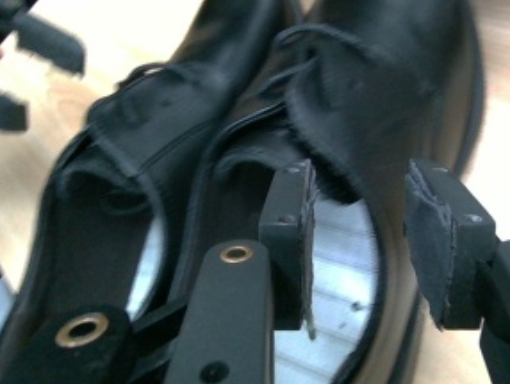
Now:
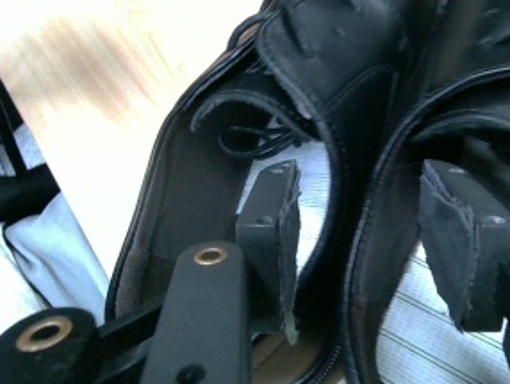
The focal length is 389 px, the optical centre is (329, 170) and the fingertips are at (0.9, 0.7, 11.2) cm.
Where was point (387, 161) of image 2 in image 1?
[199, 200]
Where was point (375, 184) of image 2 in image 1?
[191, 219]
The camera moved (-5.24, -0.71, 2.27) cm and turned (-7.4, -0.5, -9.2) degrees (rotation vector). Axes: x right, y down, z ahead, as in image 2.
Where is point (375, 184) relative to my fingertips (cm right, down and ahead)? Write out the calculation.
Match in image 1: (191, 219)
Lens distortion: small
With the camera's turn undone = (191, 219) rotated by (7.4, 0.5, 9.2) degrees = (193, 146)
Disparity in x = 193 - 375 = -182 px
Pixels from centre = 193 - 329 = -136 px
Depth = (focal length * move right - pixels from centre * move ahead) / disparity = (389 * (-5.24) - (-136) * 2.27) / (-182) = (-2038.36 - (-308.72)) / (-182) = -1729.64 / (-182) = 9.5 cm
Right of the camera = (x - centre x) * depth / focal length = (375 - 329) * 9.5 / 389 = 1.1 cm
Down from the camera = (y - centre y) * depth / focal length = (184 - 170) * 9.5 / 389 = 0.3 cm
Offset = (right, down, depth) - fingertips = (1.1, 0.3, 9.5) - (0.9, 0.7, 11.2) = (0.2, -0.4, -1.7) cm
Would the fingertips close on that exact spot? yes
